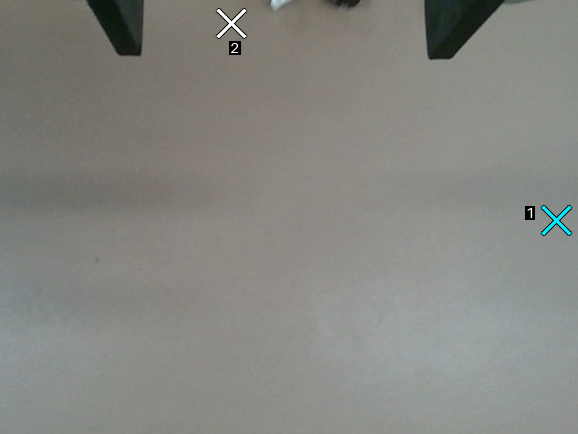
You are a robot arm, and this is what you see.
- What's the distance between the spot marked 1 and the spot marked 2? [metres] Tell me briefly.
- My estimate is 0.367 meters.
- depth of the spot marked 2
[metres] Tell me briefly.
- I'd estimate 0.483 meters.
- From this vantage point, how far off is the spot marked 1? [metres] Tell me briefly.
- Close to 0.469 meters.
